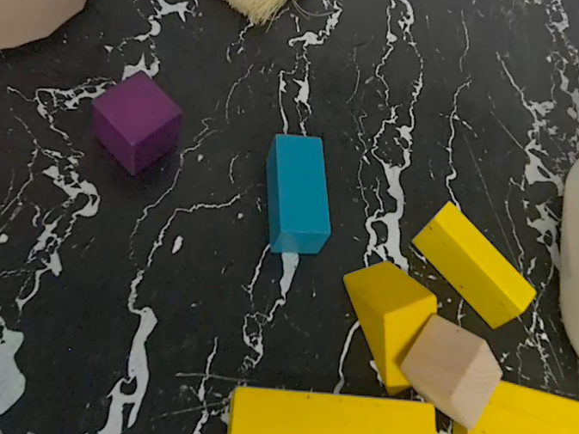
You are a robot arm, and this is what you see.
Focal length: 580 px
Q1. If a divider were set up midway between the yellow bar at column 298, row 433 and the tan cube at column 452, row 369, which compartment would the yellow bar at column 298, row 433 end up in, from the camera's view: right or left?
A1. left

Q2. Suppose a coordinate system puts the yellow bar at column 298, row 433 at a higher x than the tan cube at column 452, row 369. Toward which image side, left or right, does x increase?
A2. left

